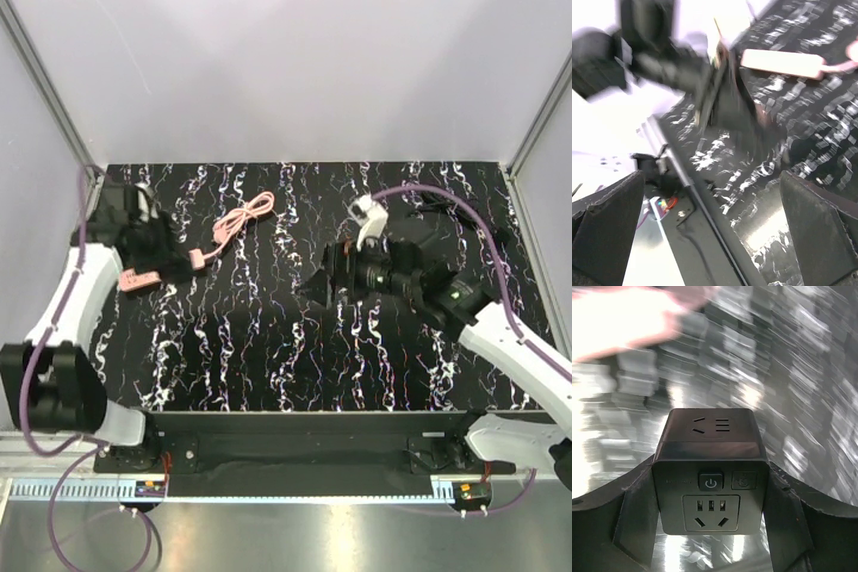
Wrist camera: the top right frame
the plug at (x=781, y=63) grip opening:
51 millimeters
